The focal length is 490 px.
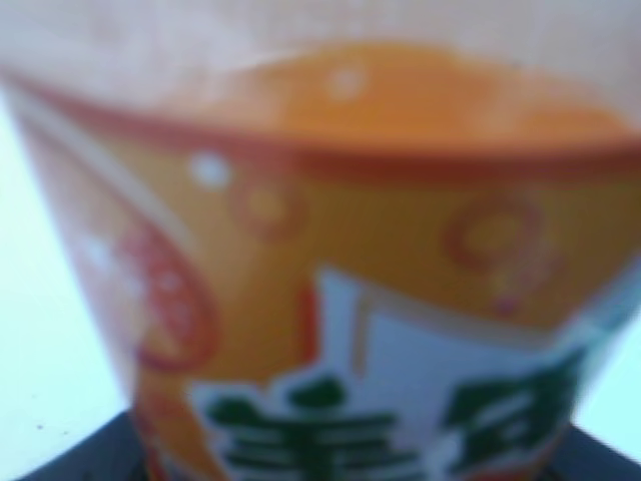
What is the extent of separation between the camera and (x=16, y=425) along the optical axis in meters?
0.186

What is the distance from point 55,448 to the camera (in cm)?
17.7

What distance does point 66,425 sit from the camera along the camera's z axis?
184 millimetres

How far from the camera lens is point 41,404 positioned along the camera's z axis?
192 millimetres

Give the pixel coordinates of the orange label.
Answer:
(331, 332)

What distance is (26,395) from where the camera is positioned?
0.643 feet
